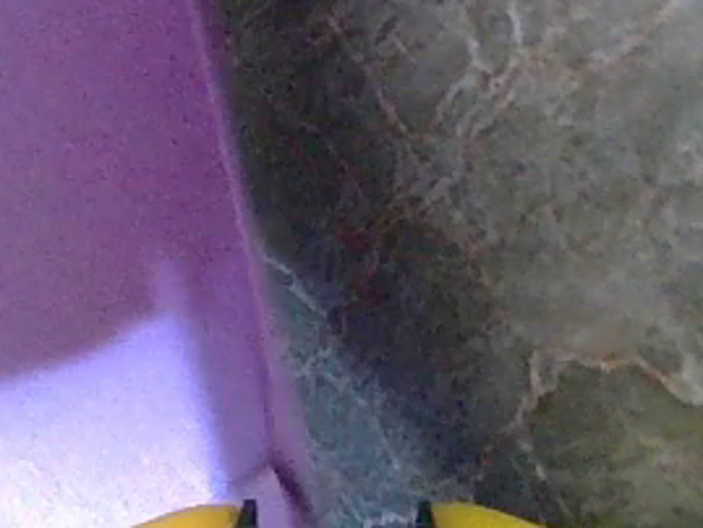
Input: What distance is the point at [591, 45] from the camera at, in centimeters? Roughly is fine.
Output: It's roughly 8 cm from the lens.
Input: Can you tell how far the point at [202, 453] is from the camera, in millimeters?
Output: It's about 138 mm away.
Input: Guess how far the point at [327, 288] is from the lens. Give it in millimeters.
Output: About 113 mm from the camera.
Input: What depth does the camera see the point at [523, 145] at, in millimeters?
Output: Depth: 84 mm.
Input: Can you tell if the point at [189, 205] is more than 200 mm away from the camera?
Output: No
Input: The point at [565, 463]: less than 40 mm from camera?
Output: No
